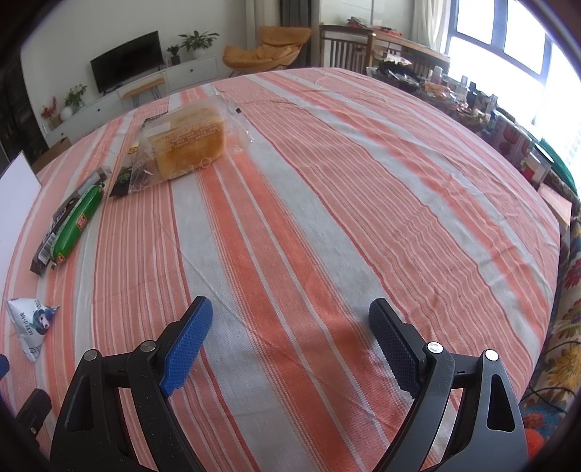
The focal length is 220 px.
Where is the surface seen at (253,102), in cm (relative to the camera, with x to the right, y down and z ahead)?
(-5.4, -21.6, 30.3)

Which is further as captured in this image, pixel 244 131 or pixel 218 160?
pixel 244 131

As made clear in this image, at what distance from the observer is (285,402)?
0.087 m

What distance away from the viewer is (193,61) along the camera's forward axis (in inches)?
68.41

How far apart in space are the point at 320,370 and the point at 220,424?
0.059 m

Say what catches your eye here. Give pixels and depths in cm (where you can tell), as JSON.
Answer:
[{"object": "blown-out window", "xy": [516, 47]}, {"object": "bagged bread", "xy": [192, 140], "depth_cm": 16.5}, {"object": "dark wrapper", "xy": [121, 182], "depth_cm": 18.0}]

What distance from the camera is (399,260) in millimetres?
133

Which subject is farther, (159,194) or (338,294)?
(159,194)

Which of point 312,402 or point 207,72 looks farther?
point 207,72

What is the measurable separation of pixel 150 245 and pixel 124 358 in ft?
0.328

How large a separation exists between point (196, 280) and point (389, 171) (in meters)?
0.188

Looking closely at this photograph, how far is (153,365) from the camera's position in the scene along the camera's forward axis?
6.0 centimetres

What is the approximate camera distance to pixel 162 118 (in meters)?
0.178

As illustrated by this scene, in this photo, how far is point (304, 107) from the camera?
11.19 inches

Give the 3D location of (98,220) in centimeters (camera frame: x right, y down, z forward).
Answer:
(-18.5, -1.9, 16.2)

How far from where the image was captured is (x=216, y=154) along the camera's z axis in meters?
0.193

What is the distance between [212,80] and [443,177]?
276.0cm

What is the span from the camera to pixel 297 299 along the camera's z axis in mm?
121
